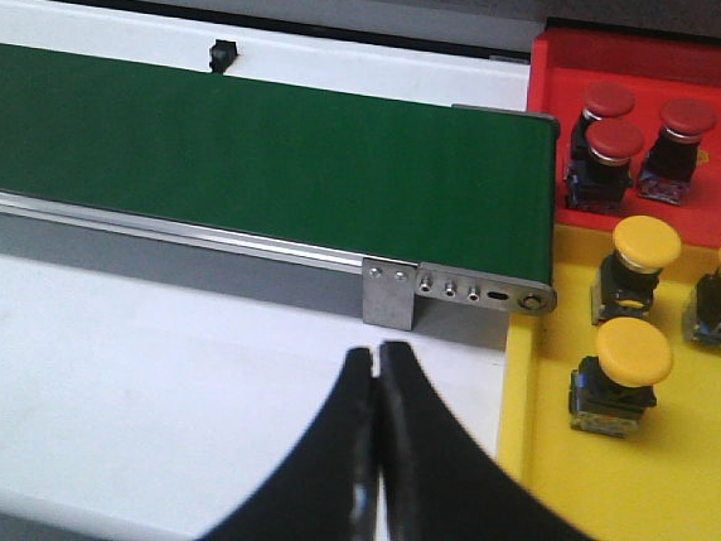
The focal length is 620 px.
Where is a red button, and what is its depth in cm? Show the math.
Position in the image: (688, 117)
Edges: (662, 117), (716, 117)
Apparent size = 716 - 662 = 54 px
Physical size ≈ 3.6 cm
Depth = focal length × physical size / apparent size = 620 × 3.6 / 54 = 41.3 cm
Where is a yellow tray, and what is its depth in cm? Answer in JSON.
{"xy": [695, 474], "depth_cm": 34.8}
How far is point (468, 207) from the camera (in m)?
0.391
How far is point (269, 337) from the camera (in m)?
0.410
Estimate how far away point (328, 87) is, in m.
0.591
